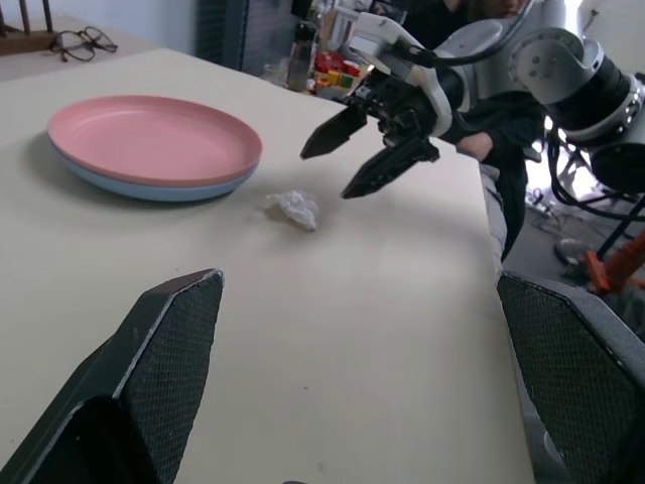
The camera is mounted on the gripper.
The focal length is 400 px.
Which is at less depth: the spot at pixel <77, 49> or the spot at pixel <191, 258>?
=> The spot at pixel <191, 258>.
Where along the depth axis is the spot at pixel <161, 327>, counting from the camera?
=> Approximately 69 mm.
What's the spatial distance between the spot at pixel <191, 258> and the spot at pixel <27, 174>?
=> Approximately 170 mm.
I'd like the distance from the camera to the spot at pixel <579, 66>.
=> Approximately 300 mm.
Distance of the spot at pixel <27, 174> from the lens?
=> Approximately 330 mm.
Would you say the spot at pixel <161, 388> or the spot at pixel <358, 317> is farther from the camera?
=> The spot at pixel <358, 317>.
